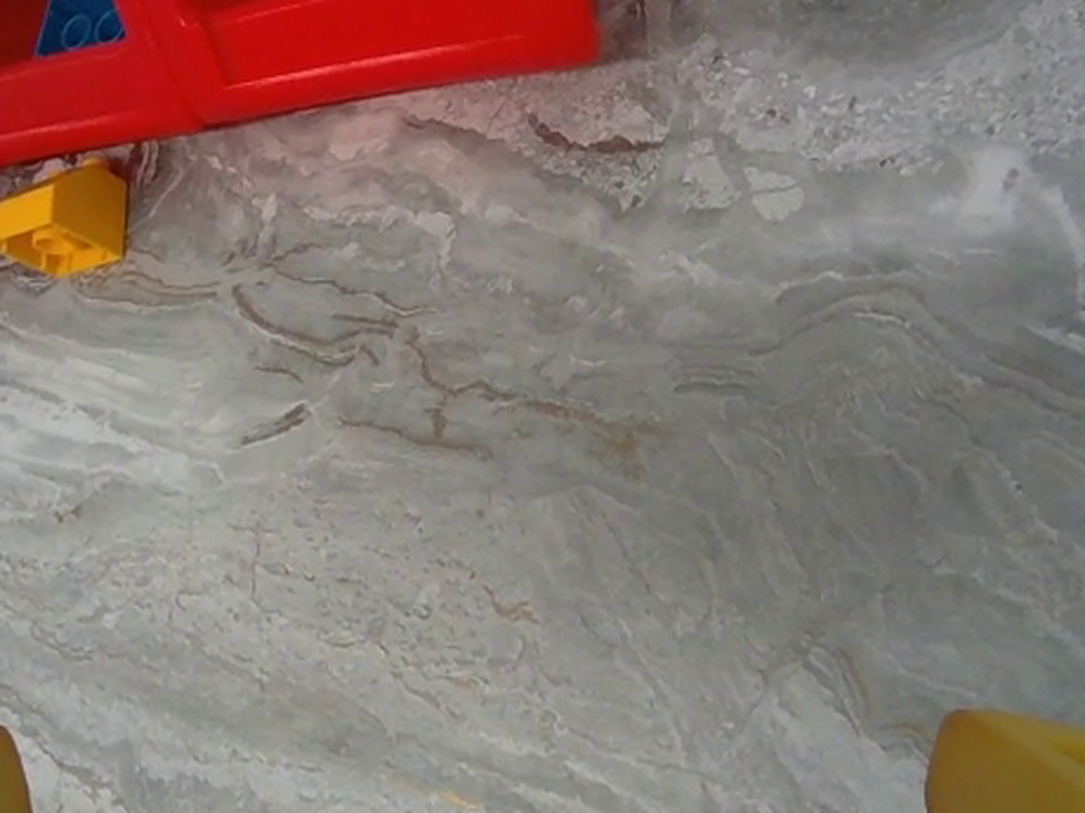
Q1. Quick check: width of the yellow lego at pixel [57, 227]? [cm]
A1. Approximately 4.3 cm.

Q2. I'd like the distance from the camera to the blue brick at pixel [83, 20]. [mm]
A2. Estimated at 308 mm.

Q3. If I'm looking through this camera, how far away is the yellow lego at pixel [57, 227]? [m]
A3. 0.286 m, roughly.

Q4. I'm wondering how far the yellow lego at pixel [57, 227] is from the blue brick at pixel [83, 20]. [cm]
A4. Looks like 7.8 cm.

